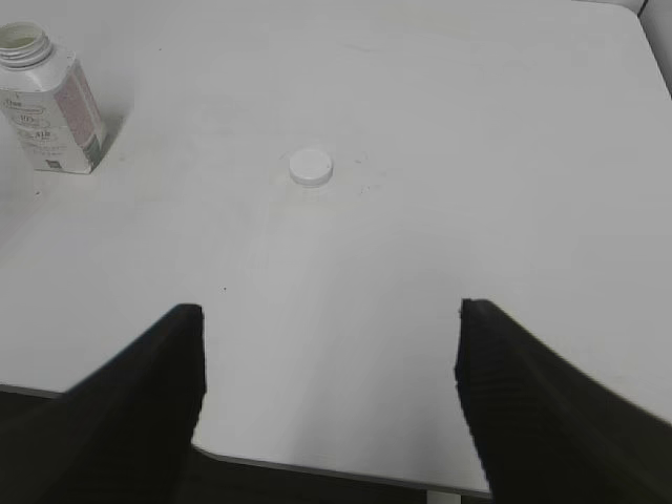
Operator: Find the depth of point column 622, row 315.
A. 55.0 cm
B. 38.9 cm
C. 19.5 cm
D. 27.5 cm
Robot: B. 38.9 cm
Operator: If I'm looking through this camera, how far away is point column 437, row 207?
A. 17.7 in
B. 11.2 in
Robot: A. 17.7 in
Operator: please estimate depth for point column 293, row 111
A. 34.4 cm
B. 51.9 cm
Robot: B. 51.9 cm
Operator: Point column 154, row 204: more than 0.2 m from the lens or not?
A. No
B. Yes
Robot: B. Yes
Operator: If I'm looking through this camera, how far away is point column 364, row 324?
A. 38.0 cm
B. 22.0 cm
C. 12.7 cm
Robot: A. 38.0 cm
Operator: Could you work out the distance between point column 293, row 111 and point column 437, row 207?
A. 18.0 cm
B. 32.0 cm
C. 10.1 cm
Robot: A. 18.0 cm
